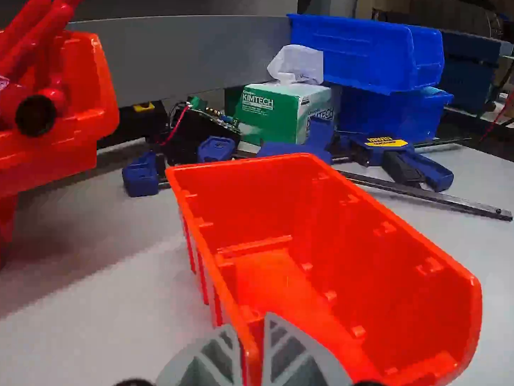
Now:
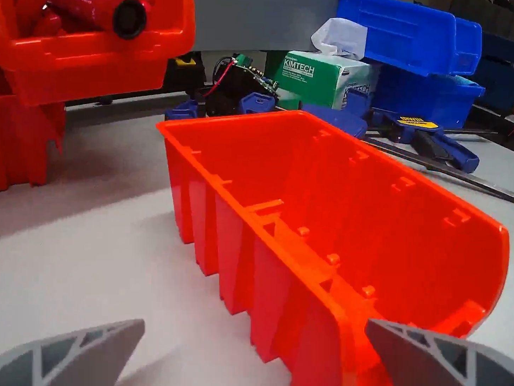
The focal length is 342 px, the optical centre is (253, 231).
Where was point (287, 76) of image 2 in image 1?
[247, 110]
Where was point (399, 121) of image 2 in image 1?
[366, 144]
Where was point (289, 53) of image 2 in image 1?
[246, 87]
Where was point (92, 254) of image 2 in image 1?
[46, 352]
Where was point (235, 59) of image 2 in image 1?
[190, 103]
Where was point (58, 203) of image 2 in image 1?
[12, 293]
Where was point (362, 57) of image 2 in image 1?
[322, 81]
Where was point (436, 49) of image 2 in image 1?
[395, 65]
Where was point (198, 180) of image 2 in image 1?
moved
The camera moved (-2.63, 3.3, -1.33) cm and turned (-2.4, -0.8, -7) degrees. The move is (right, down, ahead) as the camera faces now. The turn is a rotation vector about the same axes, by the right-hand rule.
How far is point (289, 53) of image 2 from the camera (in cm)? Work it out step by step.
Same point in image 1: (246, 87)
Lens distortion: too large to triangulate
Depth: about 43.2 cm
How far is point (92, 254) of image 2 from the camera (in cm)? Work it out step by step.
Same point in image 1: (46, 352)
Lens distortion: too large to triangulate
Depth: about 20.0 cm
